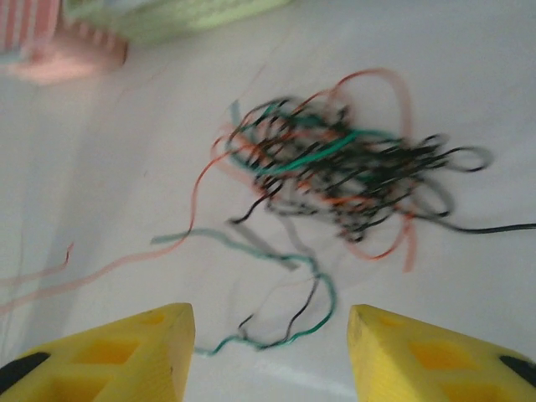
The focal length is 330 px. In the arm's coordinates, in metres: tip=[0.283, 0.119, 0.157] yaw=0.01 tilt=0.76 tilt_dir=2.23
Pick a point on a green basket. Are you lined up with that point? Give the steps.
Green basket: pixel (161, 20)
Spot straight below the gripper: (378, 272)
Offset right in the picture ≈ -0.178 m
Offset up in the picture ≈ 0.221 m
Picture right, in the arm's axes = (cos(yaw), sin(yaw)) = (cos(0.01), sin(0.01)) = (1.000, 0.010)
Picture up, in the arm's axes = (-sin(yaw), cos(yaw)) = (-0.010, 1.000)
Move = offset right × picture right + offset up × picture up = -0.178 × (1.000, 0.010) + 0.221 × (-0.010, 1.000) = (-0.180, 0.219) m
Goal = tip + move = (0.283, 0.119) + (-0.180, 0.219) = (0.103, 0.338) m
Distance to move = √((-0.180)² + 0.219²) = 0.283 m
Lined up (within 0.02 m)? 0.283 ≥ 0.02, so no
